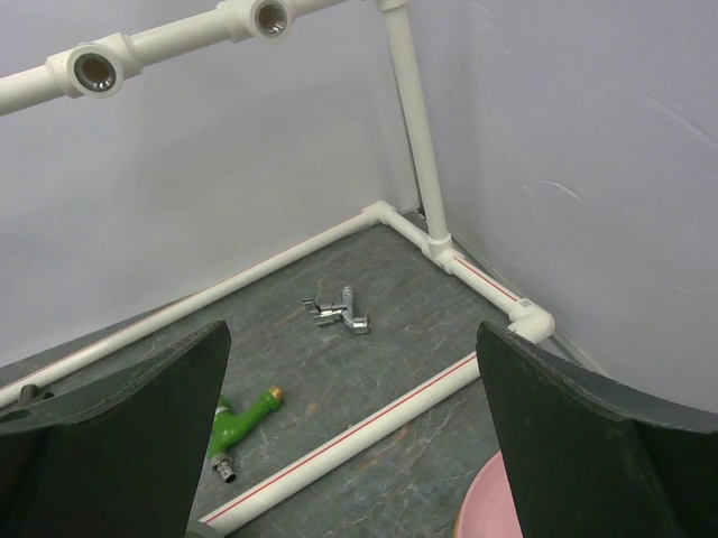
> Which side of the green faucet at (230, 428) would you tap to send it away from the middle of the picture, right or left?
right
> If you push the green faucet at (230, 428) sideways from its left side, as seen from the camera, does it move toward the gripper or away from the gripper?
toward the gripper
